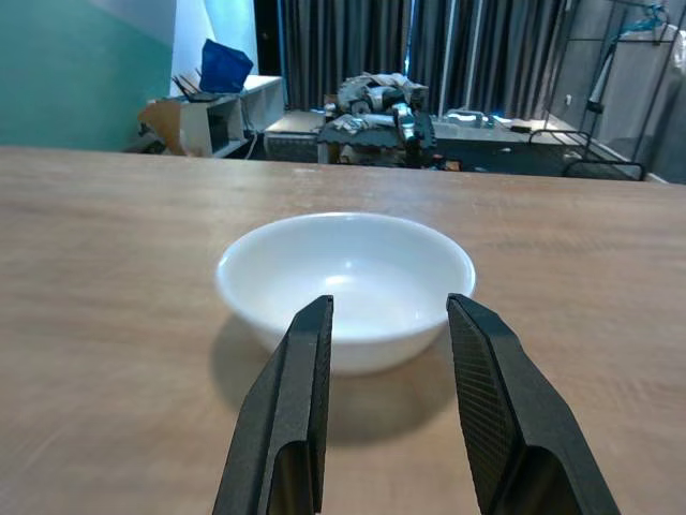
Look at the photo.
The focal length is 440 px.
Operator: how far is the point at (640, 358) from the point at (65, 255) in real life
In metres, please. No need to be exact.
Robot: 0.42
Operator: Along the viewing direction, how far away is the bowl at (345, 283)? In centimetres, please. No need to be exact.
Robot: 30
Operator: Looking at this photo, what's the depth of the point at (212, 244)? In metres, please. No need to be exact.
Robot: 0.38
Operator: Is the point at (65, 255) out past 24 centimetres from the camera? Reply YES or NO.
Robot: YES
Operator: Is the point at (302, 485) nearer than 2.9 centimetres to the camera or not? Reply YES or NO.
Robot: NO
